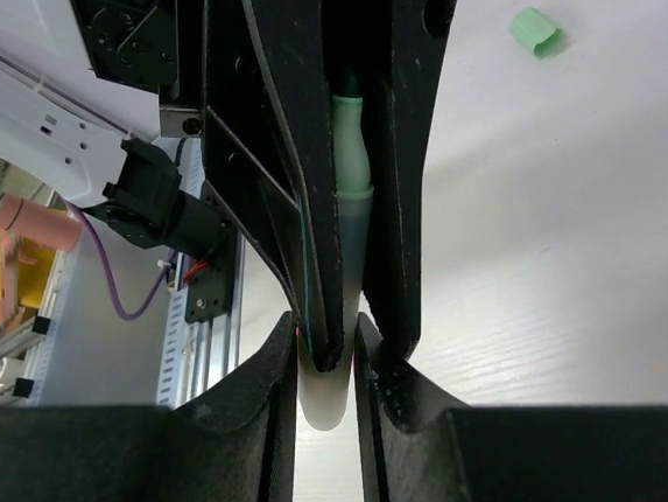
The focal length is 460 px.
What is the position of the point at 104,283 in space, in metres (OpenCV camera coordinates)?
(-0.359, 0.050, 0.707)

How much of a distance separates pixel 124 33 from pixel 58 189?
24.1 centimetres

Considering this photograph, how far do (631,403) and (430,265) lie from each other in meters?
0.149

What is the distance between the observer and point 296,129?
9.5 centimetres

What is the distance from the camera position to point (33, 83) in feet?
2.217

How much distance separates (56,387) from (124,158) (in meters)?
0.451

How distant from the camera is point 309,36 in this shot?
0.096 m

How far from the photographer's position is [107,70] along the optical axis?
0.739ft

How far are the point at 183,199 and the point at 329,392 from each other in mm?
400

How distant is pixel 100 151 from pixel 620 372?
16.56 inches

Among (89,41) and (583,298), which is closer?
(89,41)

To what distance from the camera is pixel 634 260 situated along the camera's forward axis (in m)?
0.248

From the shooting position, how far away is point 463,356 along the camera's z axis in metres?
0.290

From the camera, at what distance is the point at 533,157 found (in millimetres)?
312

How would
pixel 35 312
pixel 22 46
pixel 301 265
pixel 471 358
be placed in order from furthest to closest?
pixel 35 312
pixel 22 46
pixel 471 358
pixel 301 265

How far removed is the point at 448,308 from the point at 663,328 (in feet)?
0.400

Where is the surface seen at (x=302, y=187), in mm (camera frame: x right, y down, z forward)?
(-7, -13, 96)

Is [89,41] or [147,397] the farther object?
[147,397]

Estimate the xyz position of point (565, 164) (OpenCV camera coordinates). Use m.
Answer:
(0.150, -0.056, 0.295)

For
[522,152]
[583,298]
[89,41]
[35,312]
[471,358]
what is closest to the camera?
[89,41]

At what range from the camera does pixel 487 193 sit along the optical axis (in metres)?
0.325

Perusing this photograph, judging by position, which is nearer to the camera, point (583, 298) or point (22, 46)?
point (583, 298)

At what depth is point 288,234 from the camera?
0.371 feet
